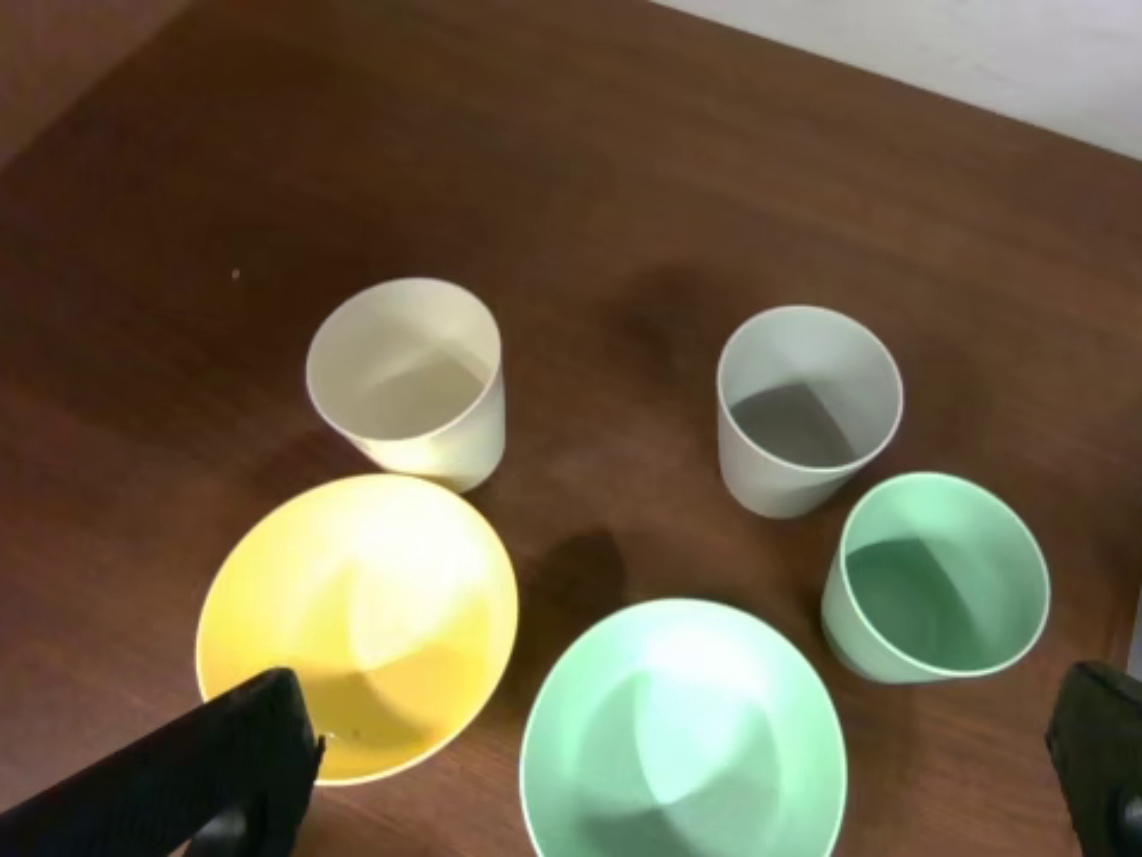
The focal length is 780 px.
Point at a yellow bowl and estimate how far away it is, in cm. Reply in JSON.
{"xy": [362, 597], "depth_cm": 34.9}
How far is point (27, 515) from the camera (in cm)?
36.2
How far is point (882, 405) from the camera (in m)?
0.329
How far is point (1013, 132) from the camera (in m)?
0.519
